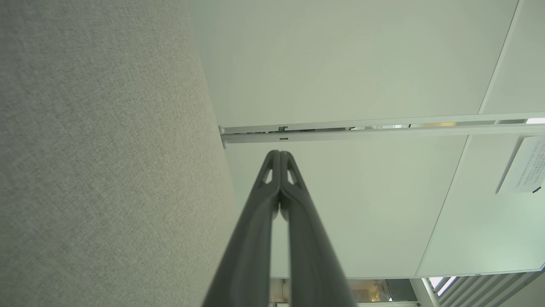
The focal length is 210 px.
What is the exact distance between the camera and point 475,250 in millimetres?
1031

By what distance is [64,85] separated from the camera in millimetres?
137

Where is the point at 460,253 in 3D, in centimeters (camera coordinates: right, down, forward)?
(99.1, 56.1, 104.9)

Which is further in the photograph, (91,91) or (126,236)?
(126,236)

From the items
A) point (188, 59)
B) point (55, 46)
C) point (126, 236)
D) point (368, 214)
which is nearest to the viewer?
point (55, 46)

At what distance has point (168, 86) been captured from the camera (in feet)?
0.840

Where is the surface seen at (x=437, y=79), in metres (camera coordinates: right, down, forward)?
(0.554, -0.226, 0.682)

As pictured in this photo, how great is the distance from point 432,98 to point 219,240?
2.664ft

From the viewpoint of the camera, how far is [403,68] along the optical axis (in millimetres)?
680

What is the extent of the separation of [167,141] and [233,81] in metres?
0.559

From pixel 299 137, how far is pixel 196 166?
566 millimetres

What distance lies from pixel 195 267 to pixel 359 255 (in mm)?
1091

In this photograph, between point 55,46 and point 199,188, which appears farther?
point 199,188

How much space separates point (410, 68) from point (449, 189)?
57.9 cm

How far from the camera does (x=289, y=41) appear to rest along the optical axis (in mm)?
677

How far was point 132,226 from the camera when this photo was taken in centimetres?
19.4

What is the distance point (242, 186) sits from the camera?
0.991 metres

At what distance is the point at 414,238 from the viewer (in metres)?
1.030

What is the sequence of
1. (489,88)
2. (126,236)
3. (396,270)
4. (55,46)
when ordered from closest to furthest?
(55,46) → (126,236) → (489,88) → (396,270)

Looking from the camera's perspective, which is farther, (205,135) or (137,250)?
(205,135)

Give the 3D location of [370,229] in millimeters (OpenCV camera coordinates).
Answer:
(489, 409, 1029)

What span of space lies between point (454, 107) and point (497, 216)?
0.656 meters

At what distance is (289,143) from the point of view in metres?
0.857
